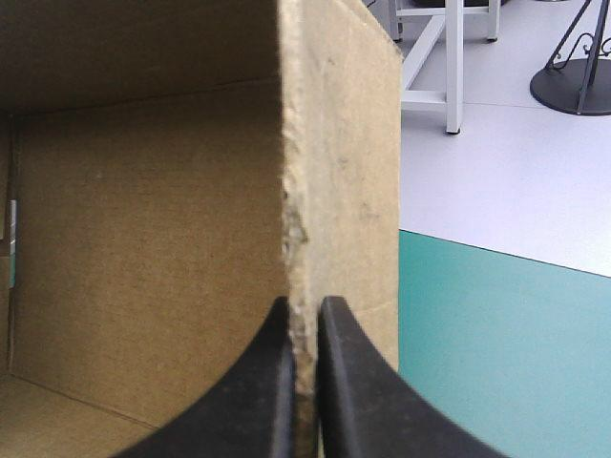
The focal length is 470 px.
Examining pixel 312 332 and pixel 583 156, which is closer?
pixel 312 332

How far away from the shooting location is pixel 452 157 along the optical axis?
236.8 centimetres

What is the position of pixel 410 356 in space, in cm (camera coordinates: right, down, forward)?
(11.7, 16.5, 52.1)

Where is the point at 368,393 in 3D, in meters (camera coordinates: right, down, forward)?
(0.010, 0.030, 0.077)

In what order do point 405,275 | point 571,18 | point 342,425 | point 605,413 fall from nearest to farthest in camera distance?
point 342,425 < point 605,413 < point 405,275 < point 571,18

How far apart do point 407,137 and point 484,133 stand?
39.2cm

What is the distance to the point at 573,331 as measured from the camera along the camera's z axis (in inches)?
19.86

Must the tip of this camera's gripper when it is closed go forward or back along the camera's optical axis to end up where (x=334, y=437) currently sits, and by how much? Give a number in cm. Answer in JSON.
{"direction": "back", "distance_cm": 4.5}

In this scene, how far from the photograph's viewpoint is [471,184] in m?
2.181

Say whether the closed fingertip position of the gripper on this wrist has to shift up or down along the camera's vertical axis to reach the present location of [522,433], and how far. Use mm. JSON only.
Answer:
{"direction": "down", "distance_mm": 176}

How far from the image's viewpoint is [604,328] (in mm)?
501

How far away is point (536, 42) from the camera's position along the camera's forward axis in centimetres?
306.0

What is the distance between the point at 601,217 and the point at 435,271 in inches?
63.53

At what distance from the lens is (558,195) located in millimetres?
2008

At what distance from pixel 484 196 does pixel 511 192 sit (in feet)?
0.369

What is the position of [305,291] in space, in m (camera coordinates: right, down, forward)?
(0.000, 0.017, 0.096)

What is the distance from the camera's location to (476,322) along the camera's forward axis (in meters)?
0.536

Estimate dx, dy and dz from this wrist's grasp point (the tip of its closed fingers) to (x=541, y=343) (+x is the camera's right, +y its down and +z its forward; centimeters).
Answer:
(24.8, 11.2, 37.8)

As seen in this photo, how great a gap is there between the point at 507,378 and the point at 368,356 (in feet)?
1.508

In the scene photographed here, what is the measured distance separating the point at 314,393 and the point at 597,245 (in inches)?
78.68

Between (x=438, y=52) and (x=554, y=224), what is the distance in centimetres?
158.1

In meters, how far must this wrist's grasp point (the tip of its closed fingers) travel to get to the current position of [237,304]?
0.108

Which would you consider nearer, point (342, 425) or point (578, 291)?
point (342, 425)

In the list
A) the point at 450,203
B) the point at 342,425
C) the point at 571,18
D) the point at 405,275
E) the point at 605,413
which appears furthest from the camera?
the point at 571,18

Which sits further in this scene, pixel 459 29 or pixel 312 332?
pixel 459 29

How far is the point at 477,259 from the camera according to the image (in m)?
0.603

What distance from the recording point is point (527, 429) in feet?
1.437
